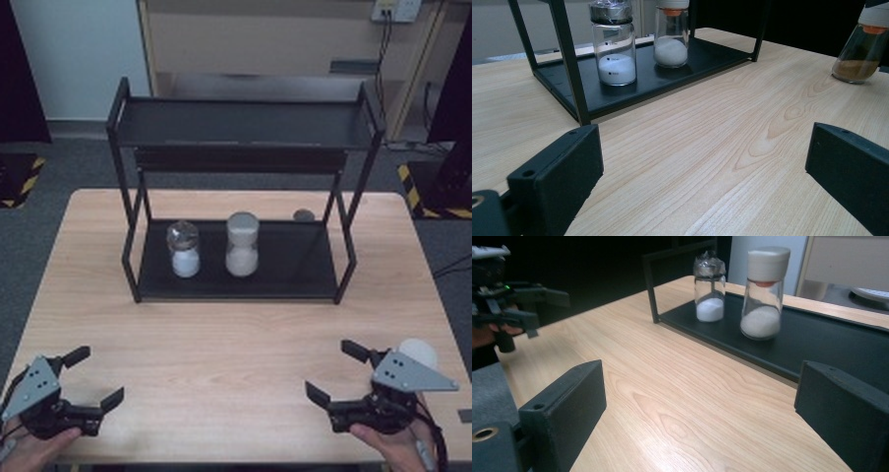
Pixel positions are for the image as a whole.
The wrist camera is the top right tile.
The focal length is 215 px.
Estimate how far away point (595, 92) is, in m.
0.35
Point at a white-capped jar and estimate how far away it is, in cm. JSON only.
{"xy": [672, 36], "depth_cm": 41.3}
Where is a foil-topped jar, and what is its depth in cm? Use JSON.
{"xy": [615, 46], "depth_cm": 34.0}
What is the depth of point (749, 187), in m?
0.22
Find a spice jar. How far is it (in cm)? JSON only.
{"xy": [859, 54], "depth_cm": 45.1}
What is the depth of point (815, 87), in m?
0.46
